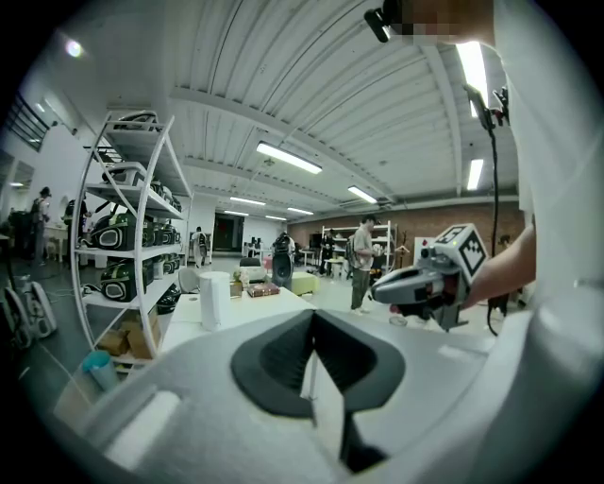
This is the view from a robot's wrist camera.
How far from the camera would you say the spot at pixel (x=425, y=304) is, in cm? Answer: 19 cm
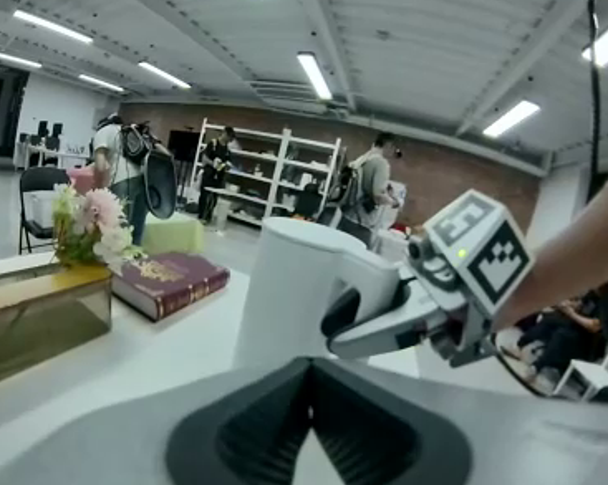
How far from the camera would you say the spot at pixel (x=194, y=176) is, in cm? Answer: 448 cm
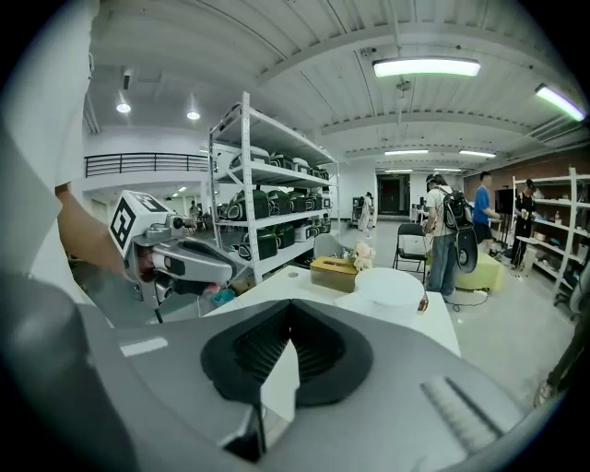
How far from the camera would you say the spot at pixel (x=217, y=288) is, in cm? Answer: 19 cm
